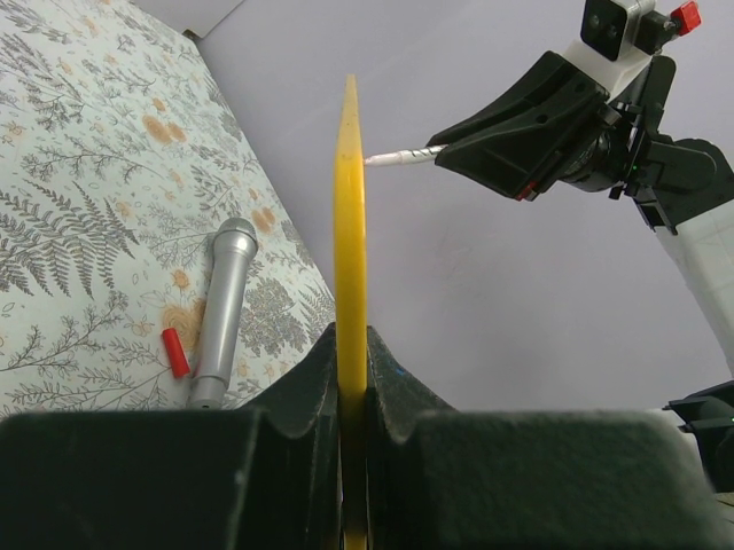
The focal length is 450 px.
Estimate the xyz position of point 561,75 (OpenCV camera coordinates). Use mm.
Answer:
(153, -154, 335)

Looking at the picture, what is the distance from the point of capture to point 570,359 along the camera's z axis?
694 millimetres

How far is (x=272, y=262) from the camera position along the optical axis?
61.8cm

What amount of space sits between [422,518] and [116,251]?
402mm

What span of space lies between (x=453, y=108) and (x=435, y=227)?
189mm

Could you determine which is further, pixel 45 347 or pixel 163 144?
pixel 163 144

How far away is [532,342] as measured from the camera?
707 millimetres

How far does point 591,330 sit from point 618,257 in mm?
117

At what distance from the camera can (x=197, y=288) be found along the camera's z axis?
445mm

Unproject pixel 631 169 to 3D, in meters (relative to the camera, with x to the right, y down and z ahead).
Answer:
(0.242, -0.098, 0.394)

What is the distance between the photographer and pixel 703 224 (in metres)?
0.38

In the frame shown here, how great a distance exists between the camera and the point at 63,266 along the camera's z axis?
322 mm

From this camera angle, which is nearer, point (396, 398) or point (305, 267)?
point (396, 398)

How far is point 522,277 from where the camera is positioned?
27.74 inches

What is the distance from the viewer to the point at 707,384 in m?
0.65

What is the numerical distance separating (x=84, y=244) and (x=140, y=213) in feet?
0.28

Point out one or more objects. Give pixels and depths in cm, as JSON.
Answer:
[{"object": "marker", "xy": [398, 157], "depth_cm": 31.6}, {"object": "yellow strip", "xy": [350, 217], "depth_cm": 8.6}, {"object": "silver microphone", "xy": [219, 315], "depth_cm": 41.0}, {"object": "red cap", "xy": [174, 352], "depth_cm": 36.6}]

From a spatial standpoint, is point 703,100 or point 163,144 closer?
point 163,144
